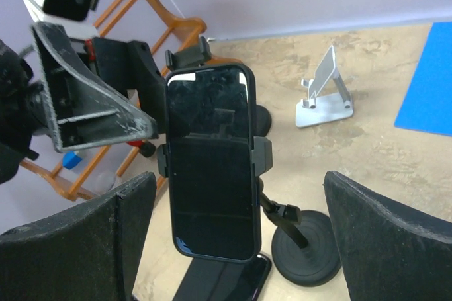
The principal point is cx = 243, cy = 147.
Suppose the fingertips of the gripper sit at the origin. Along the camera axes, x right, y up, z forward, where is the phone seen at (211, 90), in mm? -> [-22, 58, 70]
